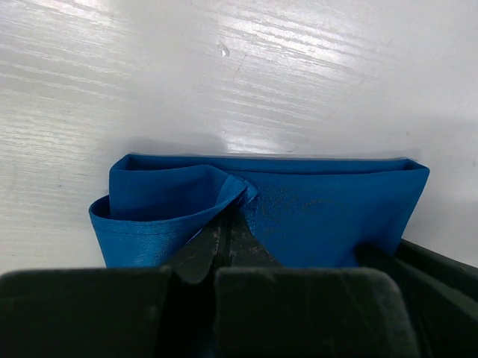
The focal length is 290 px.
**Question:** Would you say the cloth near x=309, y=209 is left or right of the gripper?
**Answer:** Right.

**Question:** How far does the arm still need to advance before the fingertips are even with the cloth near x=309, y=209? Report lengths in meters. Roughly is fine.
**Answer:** Roughly 0.01 m.

